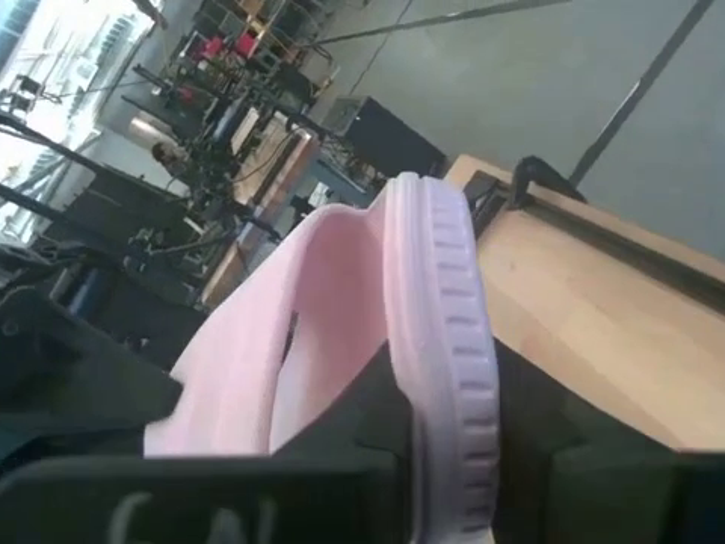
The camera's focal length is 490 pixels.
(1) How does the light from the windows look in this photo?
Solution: Very bright and washed out
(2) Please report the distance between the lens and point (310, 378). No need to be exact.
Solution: 16 centimeters
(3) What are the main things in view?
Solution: A pink slide sandal, dark gripper fingers, a wooden tabletop, a grey floor and background equipment
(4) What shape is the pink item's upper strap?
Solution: It is a wide band that curves out from the sole in an arch.
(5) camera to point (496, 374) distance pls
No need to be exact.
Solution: 8 centimeters
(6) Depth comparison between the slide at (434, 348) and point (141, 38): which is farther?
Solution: point (141, 38)
